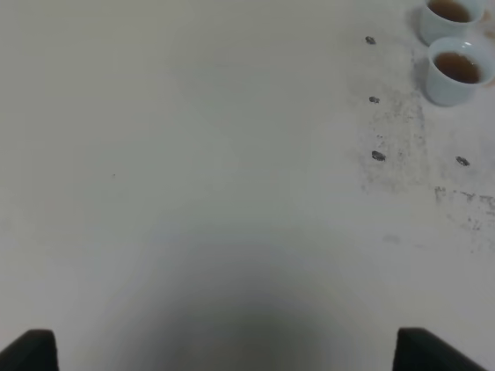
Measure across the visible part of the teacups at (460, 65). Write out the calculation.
Real size ≈ 6.0 cm
Opposite edges: (460, 39), (460, 103)
Size in the image = 103 − 39 = 64 px
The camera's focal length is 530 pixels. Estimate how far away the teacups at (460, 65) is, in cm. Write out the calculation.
Depth = focal length × real size ÷ size in the image = 530 × 6.0 ÷ 64 = 49.7 cm
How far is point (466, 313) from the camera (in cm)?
37.5
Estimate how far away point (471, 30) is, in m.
0.550
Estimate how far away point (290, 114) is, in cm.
46.2
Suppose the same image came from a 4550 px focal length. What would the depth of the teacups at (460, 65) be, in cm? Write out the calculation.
Depth = focal length × real size ÷ size in the image = 4550 × 6.0 ÷ 64 = 426.6 cm
